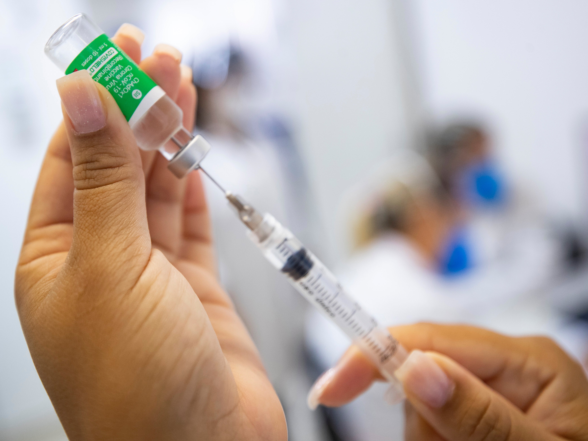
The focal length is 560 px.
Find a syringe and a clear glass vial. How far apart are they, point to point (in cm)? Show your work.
Syringe: at (321, 290), depth ≈ 16.6 cm
Clear glass vial: at (152, 119), depth ≈ 14.2 cm
Difference in the image plane ≈ 6.4 cm
Depth difference = 16.6 - 14.2 = 2.4 cm
Straight-line distance = sqrt(difference in the image plane^2 + depth difference^2) = sqrt(6.4^2 + 2.4^2) = 6.8 cm
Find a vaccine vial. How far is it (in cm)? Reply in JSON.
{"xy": [128, 91], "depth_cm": 13.4}
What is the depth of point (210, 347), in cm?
12.8
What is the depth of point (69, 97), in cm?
12.2
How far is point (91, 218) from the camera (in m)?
0.122
